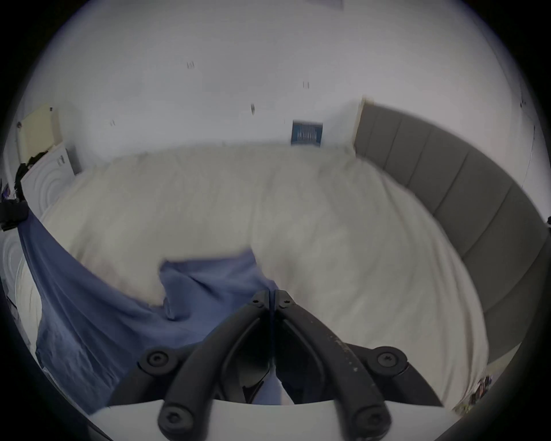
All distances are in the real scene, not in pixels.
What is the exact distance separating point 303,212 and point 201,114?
81.2 cm

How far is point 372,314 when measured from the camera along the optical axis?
202mm

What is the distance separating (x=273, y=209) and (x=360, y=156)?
25.31 inches

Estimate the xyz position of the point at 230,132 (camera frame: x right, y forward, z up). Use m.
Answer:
(-0.252, 0.800, 0.495)

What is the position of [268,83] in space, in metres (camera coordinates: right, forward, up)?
(-0.037, 0.642, 0.704)

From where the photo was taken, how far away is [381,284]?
9.35 inches

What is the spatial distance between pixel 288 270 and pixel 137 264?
28.6 centimetres

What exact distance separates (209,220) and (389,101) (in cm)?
118.8

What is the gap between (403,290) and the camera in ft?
0.73

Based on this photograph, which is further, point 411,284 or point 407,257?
point 407,257

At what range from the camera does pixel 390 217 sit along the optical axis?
36.5cm

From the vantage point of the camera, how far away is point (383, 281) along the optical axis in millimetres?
241

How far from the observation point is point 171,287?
209 mm

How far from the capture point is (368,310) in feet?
0.68

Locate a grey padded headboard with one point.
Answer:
(447, 185)

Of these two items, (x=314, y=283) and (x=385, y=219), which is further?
(x=385, y=219)

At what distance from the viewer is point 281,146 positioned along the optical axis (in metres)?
0.75

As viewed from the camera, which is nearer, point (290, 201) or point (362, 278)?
point (362, 278)
